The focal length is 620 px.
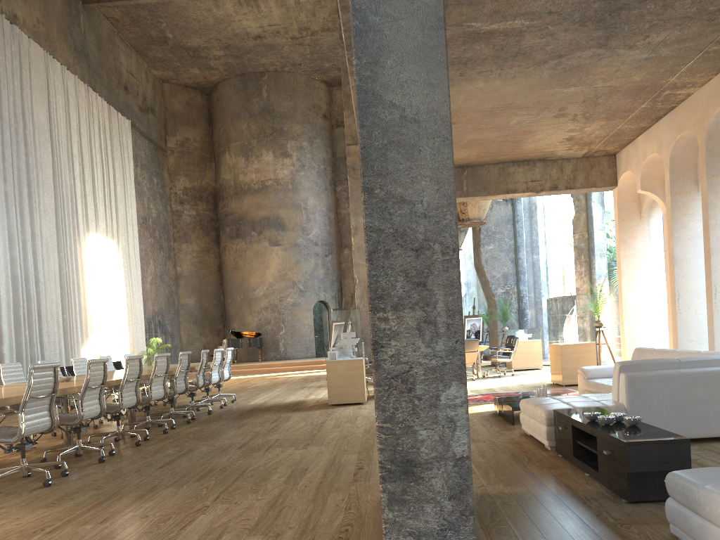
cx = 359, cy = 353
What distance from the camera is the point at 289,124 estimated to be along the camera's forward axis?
2416 centimetres

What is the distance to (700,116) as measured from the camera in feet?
25.0

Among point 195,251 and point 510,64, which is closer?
point 510,64

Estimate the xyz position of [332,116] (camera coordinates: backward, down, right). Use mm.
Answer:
(-25827, -9914, -1131)

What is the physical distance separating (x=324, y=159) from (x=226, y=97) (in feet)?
14.8

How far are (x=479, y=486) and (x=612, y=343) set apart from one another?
24.2 metres

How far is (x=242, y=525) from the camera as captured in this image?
3674 millimetres

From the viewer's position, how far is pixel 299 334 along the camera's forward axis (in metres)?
24.3

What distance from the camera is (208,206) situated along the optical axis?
2553cm

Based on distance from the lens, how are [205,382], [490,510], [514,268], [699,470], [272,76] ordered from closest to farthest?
[699,470]
[490,510]
[205,382]
[514,268]
[272,76]

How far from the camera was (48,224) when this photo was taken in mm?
14989

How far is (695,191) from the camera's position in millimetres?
8513

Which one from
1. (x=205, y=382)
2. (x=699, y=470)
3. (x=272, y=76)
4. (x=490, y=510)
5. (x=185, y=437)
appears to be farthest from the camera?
(x=272, y=76)

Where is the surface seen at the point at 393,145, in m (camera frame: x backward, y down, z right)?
(-2.93, -0.98, 0.16)

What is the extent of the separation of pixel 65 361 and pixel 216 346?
33.5ft

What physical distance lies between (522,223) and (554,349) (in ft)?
59.6

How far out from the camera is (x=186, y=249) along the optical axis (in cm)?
2477

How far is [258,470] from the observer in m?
5.25

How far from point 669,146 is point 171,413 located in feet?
25.9

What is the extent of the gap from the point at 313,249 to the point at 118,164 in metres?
7.96

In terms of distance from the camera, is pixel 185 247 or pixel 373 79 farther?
pixel 185 247

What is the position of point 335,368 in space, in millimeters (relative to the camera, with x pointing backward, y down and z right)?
(-9779, 230, -384)

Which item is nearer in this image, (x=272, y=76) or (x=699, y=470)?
(x=699, y=470)
